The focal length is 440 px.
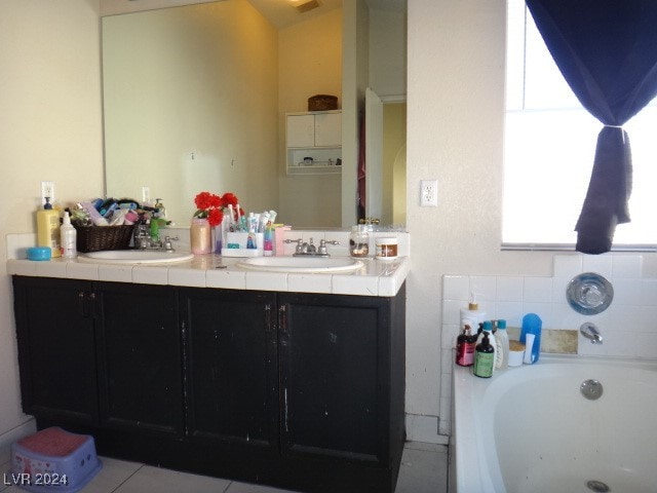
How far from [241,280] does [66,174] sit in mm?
1187

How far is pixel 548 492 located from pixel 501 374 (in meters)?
0.41

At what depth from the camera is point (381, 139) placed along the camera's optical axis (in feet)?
6.45

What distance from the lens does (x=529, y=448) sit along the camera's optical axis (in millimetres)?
1543

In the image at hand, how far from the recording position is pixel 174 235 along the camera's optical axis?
221 centimetres

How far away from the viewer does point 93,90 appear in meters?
2.23

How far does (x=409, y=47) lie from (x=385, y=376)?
52.5 inches

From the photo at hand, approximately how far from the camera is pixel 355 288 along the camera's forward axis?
55.4 inches

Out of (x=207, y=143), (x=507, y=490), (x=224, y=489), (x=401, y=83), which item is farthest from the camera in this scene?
(x=207, y=143)

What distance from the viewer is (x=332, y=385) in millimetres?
1480

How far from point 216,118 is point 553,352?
6.34 ft

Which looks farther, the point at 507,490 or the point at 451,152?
the point at 451,152

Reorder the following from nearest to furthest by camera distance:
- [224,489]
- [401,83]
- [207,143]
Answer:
[224,489] < [401,83] < [207,143]

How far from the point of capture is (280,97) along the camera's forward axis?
209 cm

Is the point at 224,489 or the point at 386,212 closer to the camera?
the point at 224,489

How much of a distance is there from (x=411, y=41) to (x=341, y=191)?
0.69 m

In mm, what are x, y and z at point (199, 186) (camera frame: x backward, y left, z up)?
(-2256, 666, 310)

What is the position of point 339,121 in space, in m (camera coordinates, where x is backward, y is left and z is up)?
(-2.01, -0.05, 0.58)

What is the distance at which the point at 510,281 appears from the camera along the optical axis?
5.94 feet

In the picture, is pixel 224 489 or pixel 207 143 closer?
pixel 224 489

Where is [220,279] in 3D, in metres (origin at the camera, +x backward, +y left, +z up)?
(-1.53, 0.38, -0.12)

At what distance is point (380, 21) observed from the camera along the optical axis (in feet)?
6.34

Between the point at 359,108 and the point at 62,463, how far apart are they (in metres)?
1.84
